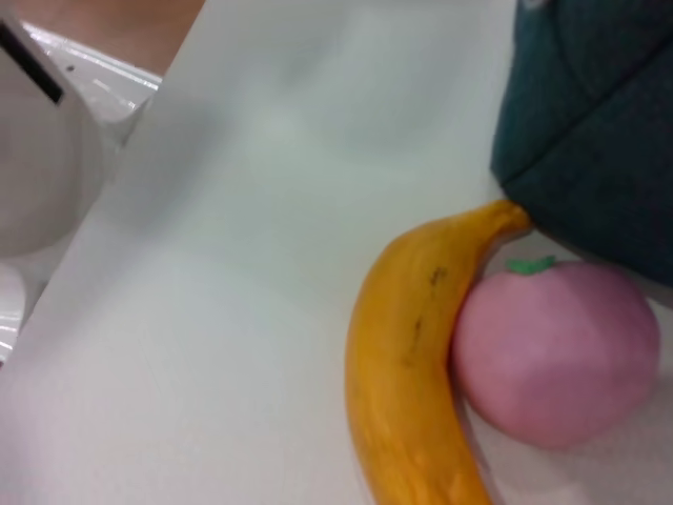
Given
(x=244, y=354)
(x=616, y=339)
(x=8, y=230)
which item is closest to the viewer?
(x=616, y=339)

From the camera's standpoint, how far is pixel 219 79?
0.952 ft

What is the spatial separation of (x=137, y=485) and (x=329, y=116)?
0.544 feet

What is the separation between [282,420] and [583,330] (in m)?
0.115

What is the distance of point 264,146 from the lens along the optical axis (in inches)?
10.87

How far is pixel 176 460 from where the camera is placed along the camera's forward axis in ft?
0.798

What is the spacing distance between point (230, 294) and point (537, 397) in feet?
0.407

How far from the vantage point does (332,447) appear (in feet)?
0.803

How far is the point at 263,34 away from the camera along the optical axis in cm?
29.4

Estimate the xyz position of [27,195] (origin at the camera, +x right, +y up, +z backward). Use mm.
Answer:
(-308, 58, -627)

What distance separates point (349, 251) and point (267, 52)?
0.338 feet

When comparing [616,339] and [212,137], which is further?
[212,137]

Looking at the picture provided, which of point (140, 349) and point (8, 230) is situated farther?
point (8, 230)

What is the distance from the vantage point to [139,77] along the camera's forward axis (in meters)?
0.817

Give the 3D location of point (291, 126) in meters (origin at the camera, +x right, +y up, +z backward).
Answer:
(-0.022, 0.056, -0.277)

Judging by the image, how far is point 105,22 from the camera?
2.967 feet

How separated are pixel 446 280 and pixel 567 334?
44 millimetres

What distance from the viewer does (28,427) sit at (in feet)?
0.819

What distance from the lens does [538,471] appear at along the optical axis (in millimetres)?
237

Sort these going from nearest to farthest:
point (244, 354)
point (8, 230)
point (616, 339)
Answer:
point (616, 339)
point (244, 354)
point (8, 230)

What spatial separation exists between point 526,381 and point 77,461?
0.556 ft

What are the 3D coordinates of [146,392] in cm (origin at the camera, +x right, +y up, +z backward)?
(-7.7, -5.4, -25.1)

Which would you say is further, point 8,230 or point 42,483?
point 8,230
